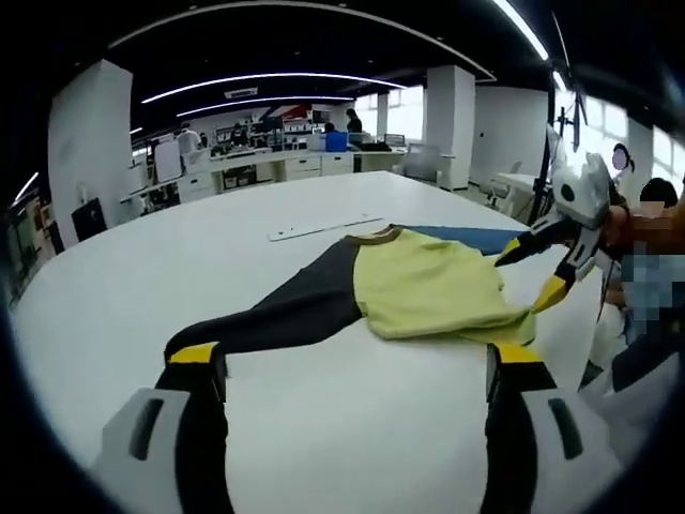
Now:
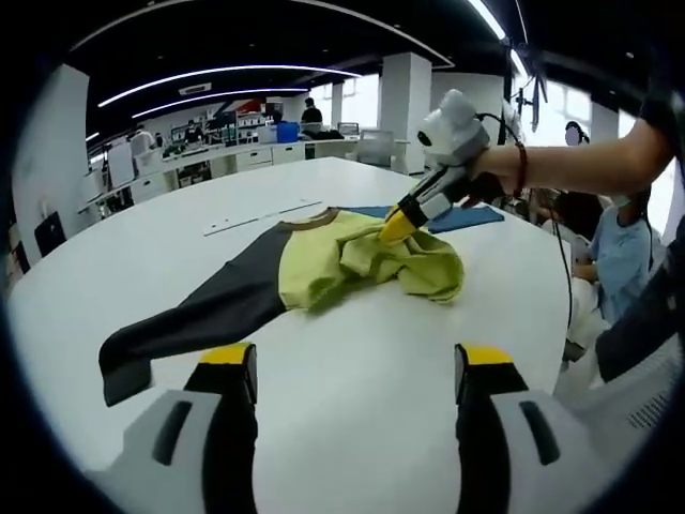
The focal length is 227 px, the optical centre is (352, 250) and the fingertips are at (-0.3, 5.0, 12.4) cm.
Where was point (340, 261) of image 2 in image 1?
[411, 277]
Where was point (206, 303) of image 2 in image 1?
[285, 306]
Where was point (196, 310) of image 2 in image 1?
[275, 311]
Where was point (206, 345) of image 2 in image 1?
[282, 345]
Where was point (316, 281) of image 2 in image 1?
[390, 294]
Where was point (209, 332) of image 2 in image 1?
[288, 333]
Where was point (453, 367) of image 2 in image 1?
[485, 366]
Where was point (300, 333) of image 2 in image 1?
[368, 342]
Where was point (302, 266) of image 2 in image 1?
[375, 278]
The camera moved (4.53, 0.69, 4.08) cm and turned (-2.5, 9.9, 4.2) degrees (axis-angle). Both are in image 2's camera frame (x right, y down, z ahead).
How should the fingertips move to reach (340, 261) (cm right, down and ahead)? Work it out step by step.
Match in image 1: (411, 277)
Lens distortion: small
Without the rotation = (411, 277) rotated by (2.5, -9.9, -4.2) degrees = (372, 264)
Parallax in x = 372 − 340 = 32 px
Pixels from centre = 372 − 352 = 20 px
Depth = (focal length × move right − pixels from centre × move ahead) ÷ parallax = (227 × 4.53 − 20 × 4.08) ÷ 32 = (1028.31 − 81.6) ÷ 32 = 946.71 ÷ 32 = 29.6 cm
Right of the camera = (x − centre x) × depth ÷ focal length = (340 − 352) × 29.6 ÷ 227 = -1.6 cm
Down from the camera = (y − centre y) × depth ÷ focal length = (261 − 250) × 29.6 ÷ 227 = 1.4 cm
From the fingertips = (right, down, depth) − fingertips = (-1.6, 1.4, 29.6) − (-0.3, 5.0, 12.4) = (-1.3, -3.6, 17.2) cm
Would closing now pinch that exact spot? no
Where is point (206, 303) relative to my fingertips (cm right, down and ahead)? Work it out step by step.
Match in image 1: (285, 306)
Lens distortion: too large to triangulate
Depth ≈ 22.4 cm
Right of the camera ≈ -17.6 cm
Down from the camera ≈ 6.3 cm
From the fingertips = (right, down, depth) − fingertips = (-17.6, 6.3, 22.4) − (-0.3, 5.0, 12.4) = (-17.3, 1.3, 10.0) cm
Would closing now pinch that exact spot? no
